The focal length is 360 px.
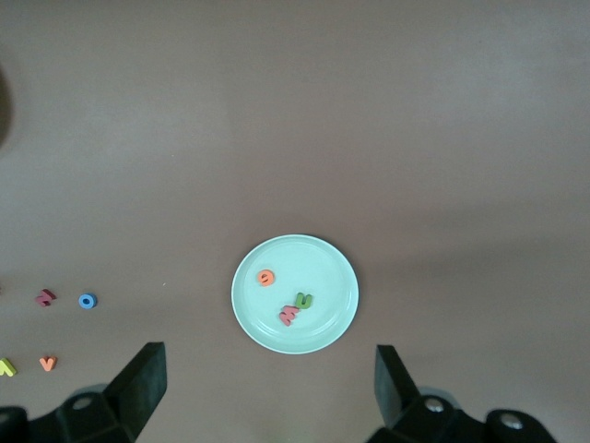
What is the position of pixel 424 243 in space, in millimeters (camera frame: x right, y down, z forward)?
(202, 32, 564)

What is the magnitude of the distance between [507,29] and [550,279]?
0.39 meters

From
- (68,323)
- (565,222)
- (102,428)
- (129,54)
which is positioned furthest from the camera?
(68,323)

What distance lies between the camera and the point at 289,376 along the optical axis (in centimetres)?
61.0

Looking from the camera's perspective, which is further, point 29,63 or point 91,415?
point 29,63

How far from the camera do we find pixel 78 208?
56.0 cm

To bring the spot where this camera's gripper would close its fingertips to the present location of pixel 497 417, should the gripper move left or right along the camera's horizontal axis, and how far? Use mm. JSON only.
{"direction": "right", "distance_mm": 66}

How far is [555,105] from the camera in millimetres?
524

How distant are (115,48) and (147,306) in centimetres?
40.1

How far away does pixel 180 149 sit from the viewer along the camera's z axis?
1.778ft

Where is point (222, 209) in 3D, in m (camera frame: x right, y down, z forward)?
(-0.116, -0.022, 0.558)

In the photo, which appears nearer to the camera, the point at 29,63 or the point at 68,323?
the point at 29,63

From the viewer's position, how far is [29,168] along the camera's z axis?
21.64 inches

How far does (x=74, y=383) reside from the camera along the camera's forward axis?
617 mm

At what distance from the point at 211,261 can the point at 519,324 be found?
20.40 inches

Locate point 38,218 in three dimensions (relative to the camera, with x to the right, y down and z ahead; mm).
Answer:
(-413, -8, 564)

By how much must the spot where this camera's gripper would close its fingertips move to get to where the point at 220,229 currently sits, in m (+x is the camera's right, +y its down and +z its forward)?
(-0.110, -0.050, 0.400)

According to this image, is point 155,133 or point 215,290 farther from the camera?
point 215,290

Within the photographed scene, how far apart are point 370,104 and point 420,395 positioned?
1.571 ft

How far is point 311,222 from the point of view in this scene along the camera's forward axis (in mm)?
560

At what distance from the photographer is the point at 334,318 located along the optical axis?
1.893 ft

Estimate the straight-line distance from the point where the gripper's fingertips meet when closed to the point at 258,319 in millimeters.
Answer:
433

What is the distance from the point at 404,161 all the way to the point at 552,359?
16.78 inches

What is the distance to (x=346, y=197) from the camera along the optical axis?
21.74 inches

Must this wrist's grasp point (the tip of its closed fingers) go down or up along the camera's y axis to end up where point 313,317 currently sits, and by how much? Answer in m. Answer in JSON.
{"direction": "down", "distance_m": 0.095}

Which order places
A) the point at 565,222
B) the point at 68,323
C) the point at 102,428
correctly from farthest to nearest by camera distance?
1. the point at 68,323
2. the point at 565,222
3. the point at 102,428

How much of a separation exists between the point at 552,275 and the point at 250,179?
0.51 metres
